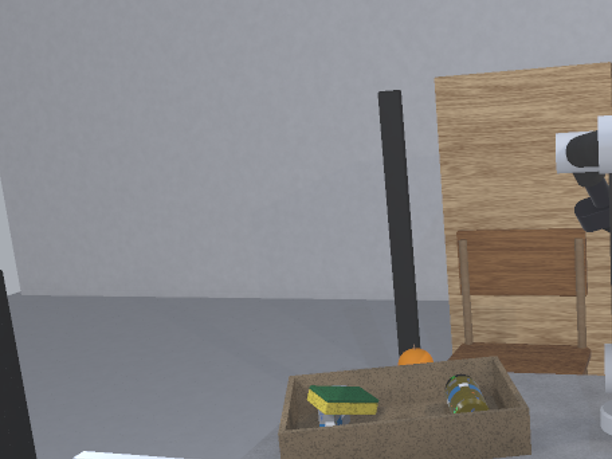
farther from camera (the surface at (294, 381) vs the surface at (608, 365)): the surface at (294, 381)
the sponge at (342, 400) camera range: 1.25 meters
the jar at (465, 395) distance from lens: 1.29 meters
